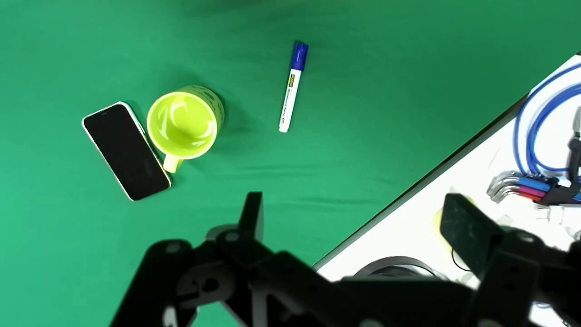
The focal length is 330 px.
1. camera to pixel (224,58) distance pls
19.1 in, roughly.
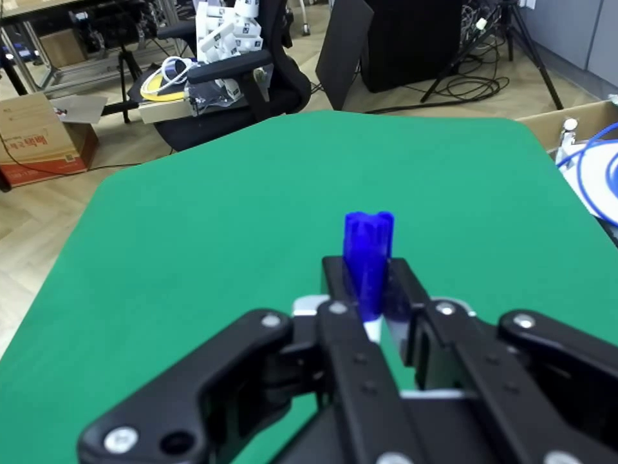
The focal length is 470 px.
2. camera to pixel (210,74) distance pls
56.9 in, roughly.
